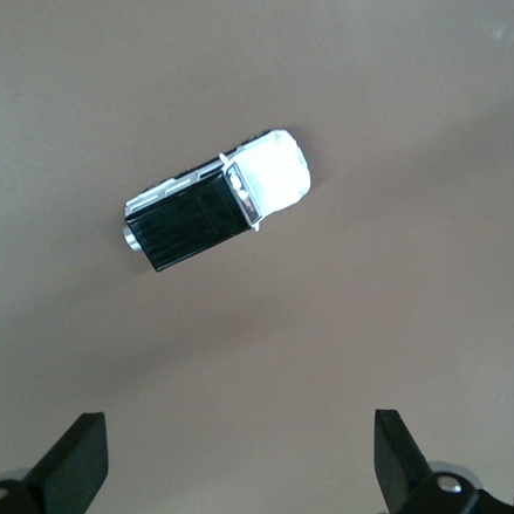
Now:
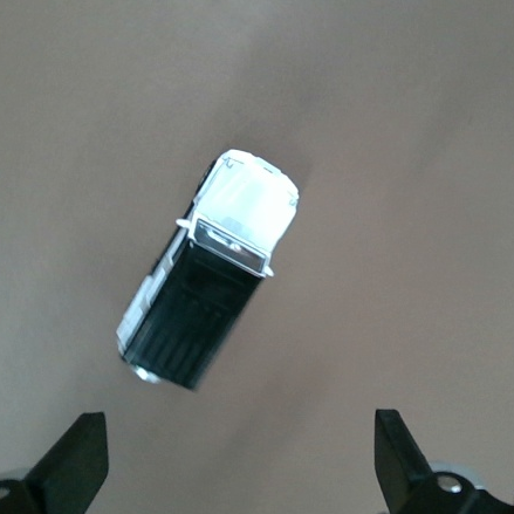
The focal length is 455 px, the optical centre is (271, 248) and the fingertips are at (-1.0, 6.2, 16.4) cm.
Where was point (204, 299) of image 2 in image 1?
[205, 216]
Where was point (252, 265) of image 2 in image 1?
[250, 215]
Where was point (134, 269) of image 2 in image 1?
[165, 167]
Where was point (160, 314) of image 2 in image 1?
[169, 207]
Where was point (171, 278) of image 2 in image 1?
[192, 188]
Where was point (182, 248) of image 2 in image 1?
[212, 174]
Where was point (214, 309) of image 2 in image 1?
[207, 227]
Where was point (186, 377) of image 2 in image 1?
[159, 260]
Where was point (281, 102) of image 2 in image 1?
[338, 121]
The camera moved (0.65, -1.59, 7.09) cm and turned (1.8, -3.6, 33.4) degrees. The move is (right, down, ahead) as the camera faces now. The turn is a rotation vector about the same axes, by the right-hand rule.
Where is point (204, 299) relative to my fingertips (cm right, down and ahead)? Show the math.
Match in image 1: (205, 216)
Lens distortion: small
With the camera's turn undone = (205, 216) rotated by (-1.8, 3.6, -33.4) degrees = (230, 263)
Shift in y = 263 - 299 = -36 px
Pixels from centre = 263 - 248 = 15 px
Depth = (focal length * move down - pixels from centre * move ahead) / shift = (455 * (-1.59) - 15 * 7.09) / (-36) = (-723.45 - 106.35) / (-36) = -829.8 / (-36) = 23.0 cm
Right of the camera = (x - centre x) * depth / focal length = (204 - 271) * 23.0 / 455 = -3.4 cm
Down from the camera = (y - centre y) * depth / focal length = (299 - 248) * 23.0 / 455 = 2.6 cm
Offset = (right, down, depth) - fingertips = (-3.4, 2.6, 23.0) - (-1.0, 6.2, 16.4) = (-2.4, -3.6, 6.6) cm
Between the fingers? no
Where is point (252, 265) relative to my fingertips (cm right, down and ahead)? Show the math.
Match in image 1: (250, 215)
Lens distortion: small
With the camera's turn undone = (250, 215) rotated by (-1.8, 3.6, -33.4) degrees = (266, 237)
Shift in y = 237 - 265 = -28 px
Pixels from centre = 237 - 248 = -11 px
Depth = (focal length * move down - pixels from centre * move ahead) / shift = (455 * (-1.59) - (-11) * 7.09) / (-28) = (-723.45 - (-77.99)) / (-28) = -645.46 / (-28) = 23.1 cm
Right of the camera = (x - centre x) * depth / focal length = (252 - 271) * 23.1 / 455 = -1.0 cm
Down from the camera = (y - centre y) * depth / focal length = (265 - 248) * 23.1 / 455 = 0.9 cm
Offset = (right, down, depth) - fingertips = (-1.0, 0.9, 23.1) - (-1.0, 6.2, 16.4) = (0.0, -5.3, 6.7) cm
Between the fingers? no
